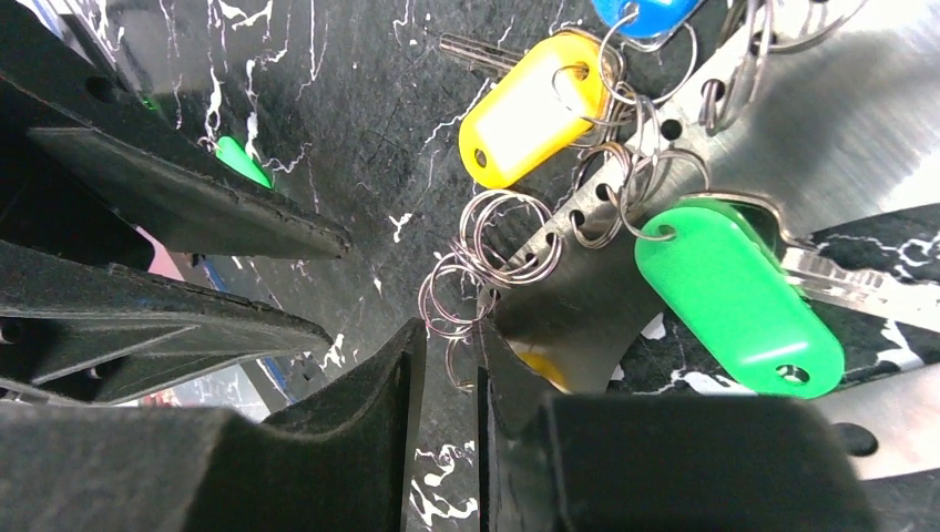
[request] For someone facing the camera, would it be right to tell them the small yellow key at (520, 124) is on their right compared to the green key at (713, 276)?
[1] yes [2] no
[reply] 1
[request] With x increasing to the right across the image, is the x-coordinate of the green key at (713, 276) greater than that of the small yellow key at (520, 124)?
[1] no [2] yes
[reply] 2
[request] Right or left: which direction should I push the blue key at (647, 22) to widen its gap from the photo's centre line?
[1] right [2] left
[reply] 1
